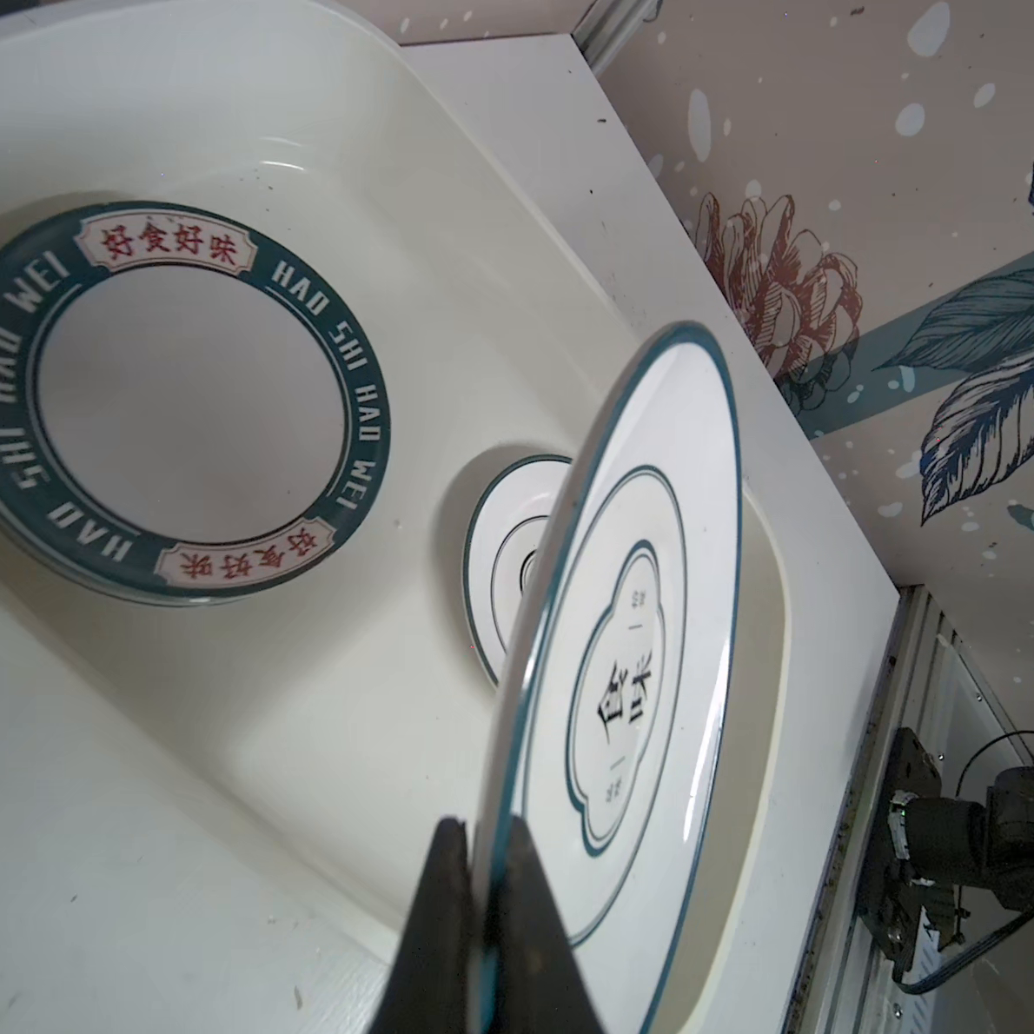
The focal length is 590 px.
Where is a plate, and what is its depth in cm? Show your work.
Position in the image: (165, 396)
Edge pixels: (166, 203), (166, 602)
Apparent span = 602 - 203 = 399 px
True span: about 18.0 cm
Depth = focal length * true span / apparent span = 590 * 18.0 / 399 = 26.6 cm
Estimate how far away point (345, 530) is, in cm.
28.9
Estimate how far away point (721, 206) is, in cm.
67.3
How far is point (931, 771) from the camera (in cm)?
59.3
